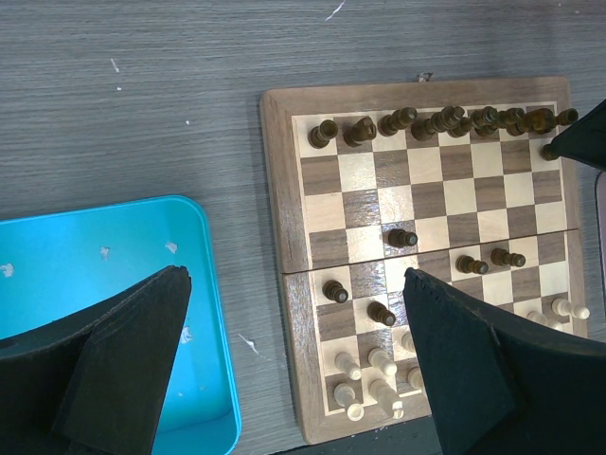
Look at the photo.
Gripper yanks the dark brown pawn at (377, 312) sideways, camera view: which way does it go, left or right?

Left

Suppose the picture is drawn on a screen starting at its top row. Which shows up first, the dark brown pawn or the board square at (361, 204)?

The board square

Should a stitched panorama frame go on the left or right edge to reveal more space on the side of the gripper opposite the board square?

Left

